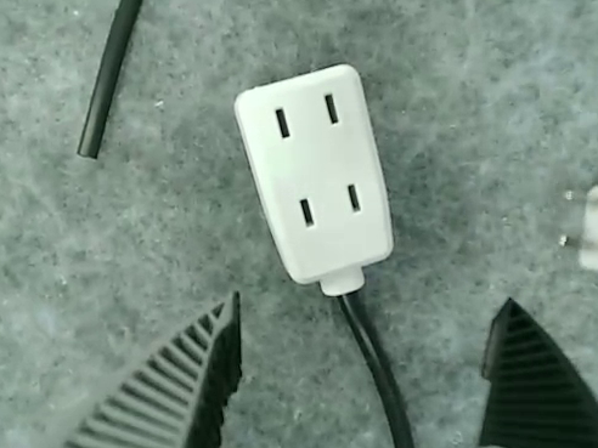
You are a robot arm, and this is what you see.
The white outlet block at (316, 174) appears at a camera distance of 130 millimeters.
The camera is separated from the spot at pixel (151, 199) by 147 millimeters.
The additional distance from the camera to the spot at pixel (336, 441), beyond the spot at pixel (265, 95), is 29 millimeters.
